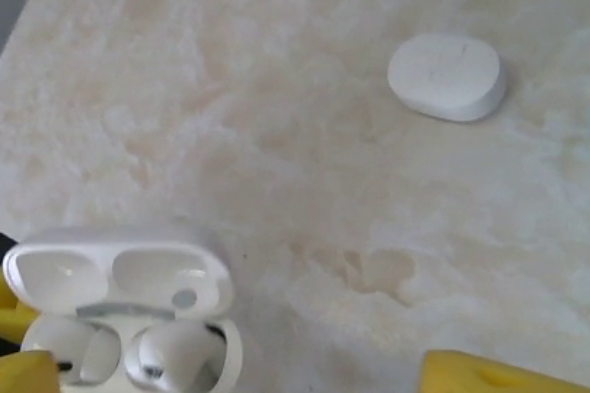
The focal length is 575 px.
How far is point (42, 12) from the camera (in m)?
0.630
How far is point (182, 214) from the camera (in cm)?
39.8
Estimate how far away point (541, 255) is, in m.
0.259
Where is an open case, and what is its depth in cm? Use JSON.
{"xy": [136, 318], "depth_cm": 13.6}
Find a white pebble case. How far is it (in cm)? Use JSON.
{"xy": [443, 76], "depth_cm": 29.0}
